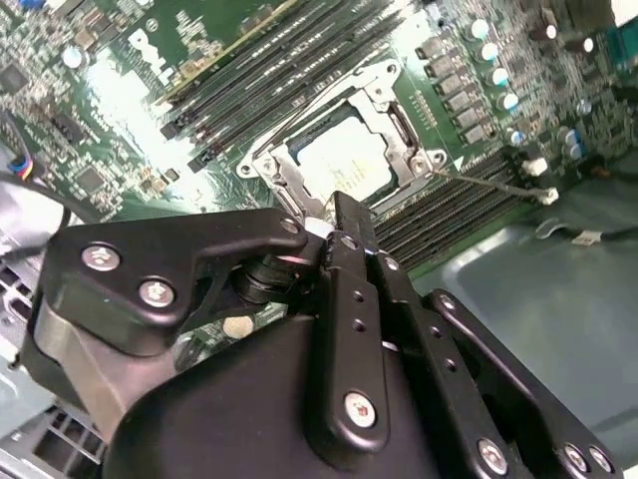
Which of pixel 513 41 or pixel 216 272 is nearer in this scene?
pixel 216 272

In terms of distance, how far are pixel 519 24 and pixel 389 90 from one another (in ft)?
0.25

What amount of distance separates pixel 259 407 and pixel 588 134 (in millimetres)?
252

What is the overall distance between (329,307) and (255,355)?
0.02 meters

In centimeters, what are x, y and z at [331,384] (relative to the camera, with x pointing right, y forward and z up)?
(0.2, 6.4, -2.4)

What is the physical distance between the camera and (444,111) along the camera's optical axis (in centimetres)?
21.8

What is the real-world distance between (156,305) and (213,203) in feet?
0.56

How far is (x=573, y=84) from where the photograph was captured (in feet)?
0.71

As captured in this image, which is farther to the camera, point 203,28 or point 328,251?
point 203,28

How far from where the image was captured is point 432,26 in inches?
7.88

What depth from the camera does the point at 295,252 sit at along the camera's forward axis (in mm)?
110

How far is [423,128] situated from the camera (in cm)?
22.1

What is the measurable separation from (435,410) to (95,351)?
0.06 meters

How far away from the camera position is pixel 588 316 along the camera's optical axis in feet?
0.58

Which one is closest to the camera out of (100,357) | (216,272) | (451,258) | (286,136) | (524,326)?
(100,357)

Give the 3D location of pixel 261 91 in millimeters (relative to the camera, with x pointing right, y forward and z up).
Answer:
(-29, 206, 76)

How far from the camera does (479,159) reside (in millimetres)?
230

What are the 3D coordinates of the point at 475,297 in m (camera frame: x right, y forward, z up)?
(0.090, 0.224, -0.034)

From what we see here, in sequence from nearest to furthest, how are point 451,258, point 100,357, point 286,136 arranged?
point 100,357, point 286,136, point 451,258

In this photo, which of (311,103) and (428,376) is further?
(311,103)

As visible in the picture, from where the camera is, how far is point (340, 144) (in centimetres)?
21.4

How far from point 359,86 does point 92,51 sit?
136 mm

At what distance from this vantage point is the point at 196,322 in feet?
0.32
